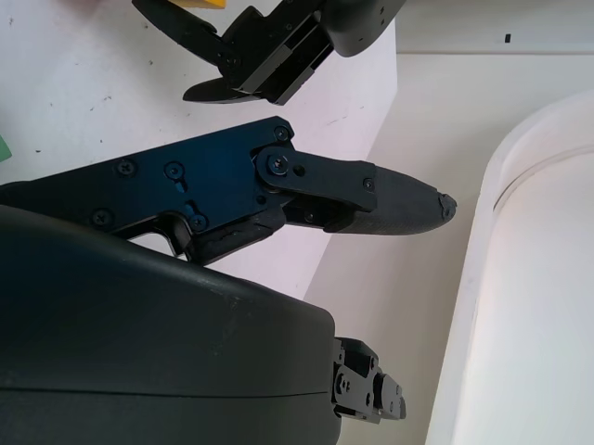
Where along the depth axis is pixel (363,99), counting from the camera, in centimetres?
About 86.5 cm.
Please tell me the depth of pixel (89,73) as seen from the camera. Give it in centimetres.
About 25.6 cm.
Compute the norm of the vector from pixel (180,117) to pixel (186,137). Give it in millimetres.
About 21 mm.
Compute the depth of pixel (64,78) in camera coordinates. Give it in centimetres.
About 24.0 cm.
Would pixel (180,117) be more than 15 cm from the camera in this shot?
Yes.
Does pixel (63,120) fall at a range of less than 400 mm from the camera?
Yes.
